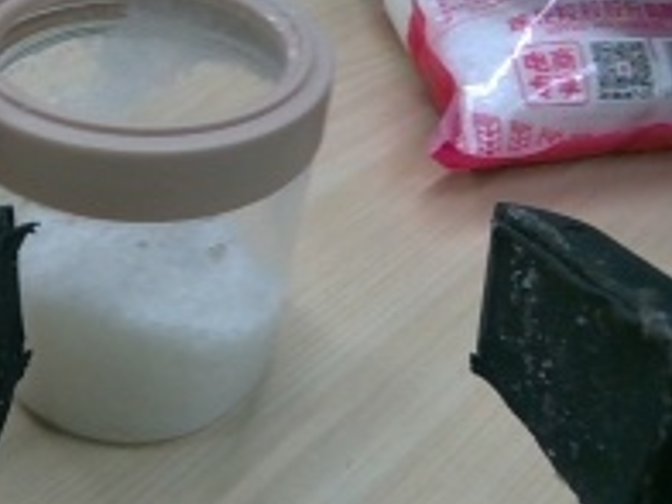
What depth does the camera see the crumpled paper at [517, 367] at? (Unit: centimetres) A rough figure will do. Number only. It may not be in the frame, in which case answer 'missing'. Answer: missing
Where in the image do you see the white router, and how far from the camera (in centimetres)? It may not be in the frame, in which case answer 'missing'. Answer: missing
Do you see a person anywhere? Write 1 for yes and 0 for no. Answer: 0
I need to know which of the spot at [670, 77] and the jar at [145, 200] is farther from the camera. It may not be in the frame, in which case answer 'missing'. Answer: spot at [670, 77]
Measure the spot at [293, 128] to the spot at [625, 272], straight line. (Unit: centimetres) A rough figure will do. Number only. Answer: 7
